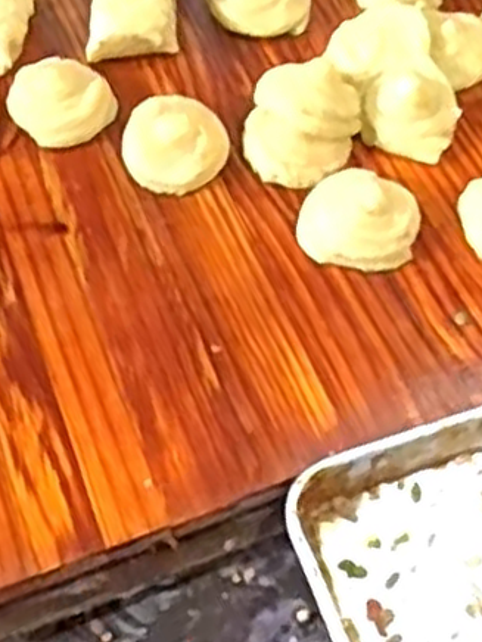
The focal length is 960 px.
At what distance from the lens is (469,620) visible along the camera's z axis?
616mm

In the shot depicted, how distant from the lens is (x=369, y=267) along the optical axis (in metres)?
0.699

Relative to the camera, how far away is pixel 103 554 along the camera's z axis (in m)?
0.605

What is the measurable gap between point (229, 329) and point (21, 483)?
174 mm

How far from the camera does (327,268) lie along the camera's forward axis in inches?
27.68

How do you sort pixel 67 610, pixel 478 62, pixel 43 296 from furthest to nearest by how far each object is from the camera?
pixel 478 62
pixel 43 296
pixel 67 610

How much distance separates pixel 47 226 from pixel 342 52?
0.285 metres

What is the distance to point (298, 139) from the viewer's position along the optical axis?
0.719 metres

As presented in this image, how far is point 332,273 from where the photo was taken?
702mm

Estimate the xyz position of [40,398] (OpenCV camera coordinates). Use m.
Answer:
(-0.136, 0.052, 0.650)

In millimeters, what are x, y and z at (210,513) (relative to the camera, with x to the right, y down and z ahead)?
(-20, 120, 616)

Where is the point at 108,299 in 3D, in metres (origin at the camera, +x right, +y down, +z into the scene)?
(-0.095, -0.016, 0.684)

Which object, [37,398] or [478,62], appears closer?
[37,398]

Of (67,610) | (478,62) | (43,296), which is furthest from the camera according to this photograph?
(478,62)

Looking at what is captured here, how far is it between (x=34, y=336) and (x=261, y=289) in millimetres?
165

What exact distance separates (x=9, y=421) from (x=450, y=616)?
1.006ft

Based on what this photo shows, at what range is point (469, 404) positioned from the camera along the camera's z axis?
651 mm

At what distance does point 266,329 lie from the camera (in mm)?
676

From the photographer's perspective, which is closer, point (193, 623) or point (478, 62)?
point (193, 623)

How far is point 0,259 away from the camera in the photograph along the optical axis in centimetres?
69.8

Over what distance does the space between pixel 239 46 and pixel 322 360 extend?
309mm

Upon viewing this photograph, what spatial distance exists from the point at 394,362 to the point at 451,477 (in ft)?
0.276
